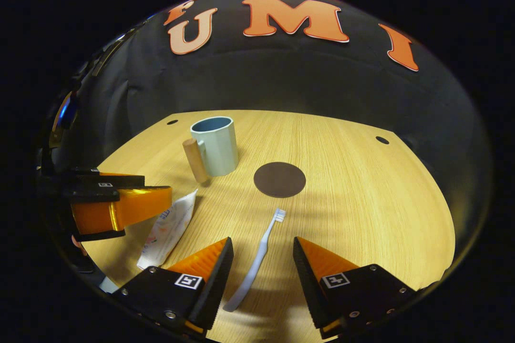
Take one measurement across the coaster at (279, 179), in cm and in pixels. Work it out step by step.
True size ≈ 9.0 cm
Edges: (253, 180), (305, 180)
Size in the image = 305 - 253 = 52 px
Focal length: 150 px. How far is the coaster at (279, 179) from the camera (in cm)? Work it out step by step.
Depth = focal length × true size / size in the image = 150 × 9.0 / 52 = 26.0 cm
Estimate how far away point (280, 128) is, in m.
0.422
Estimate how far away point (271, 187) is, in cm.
24.3
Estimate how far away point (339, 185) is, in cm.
24.5
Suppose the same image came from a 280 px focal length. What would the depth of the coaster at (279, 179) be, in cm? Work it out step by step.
Depth = focal length × true size / size in the image = 280 × 9.0 / 52 = 48.5 cm
